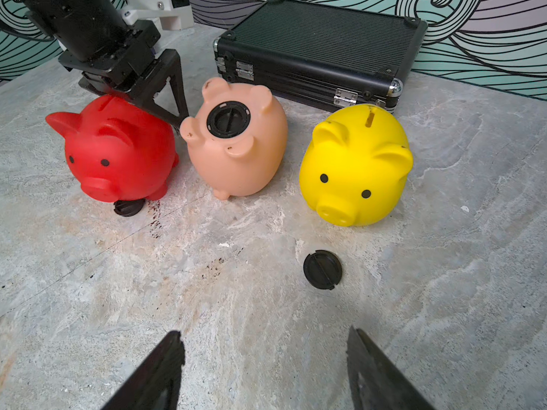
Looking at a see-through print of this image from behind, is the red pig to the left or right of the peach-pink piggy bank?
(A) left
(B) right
(B)

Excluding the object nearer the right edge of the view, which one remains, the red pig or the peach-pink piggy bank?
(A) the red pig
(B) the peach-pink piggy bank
(A)

